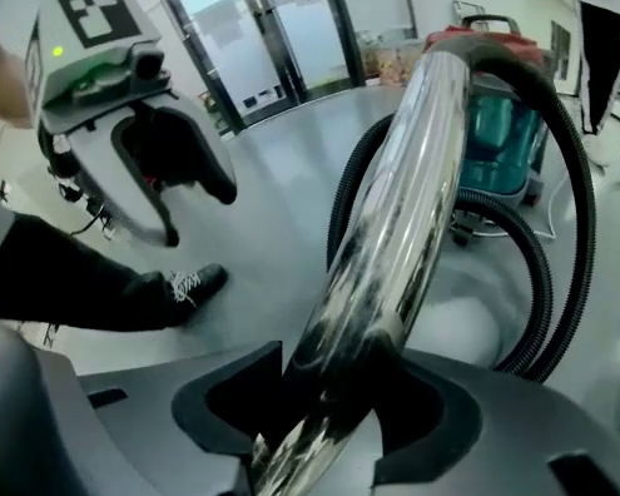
I need to know: is pixel (286, 297) nearer the camera than pixel (242, 236) is? True or false?
Answer:
True
distance from camera to pixel (249, 246), in centimetres? Tell me briefly.
Answer:
The scene depth at pixel (249, 246) is 64.2cm.
Find the depth of pixel (213, 168). (in centimetres) Use a full sentence.
Answer:
From the look of it, pixel (213, 168) is 14.3cm from the camera.
Need the farther of pixel (192, 333) and pixel (213, 135) from the camera. Use a full sentence.
Answer:
Comparing how far pixel (192, 333) and pixel (213, 135) are from the camera, the farther is pixel (192, 333).
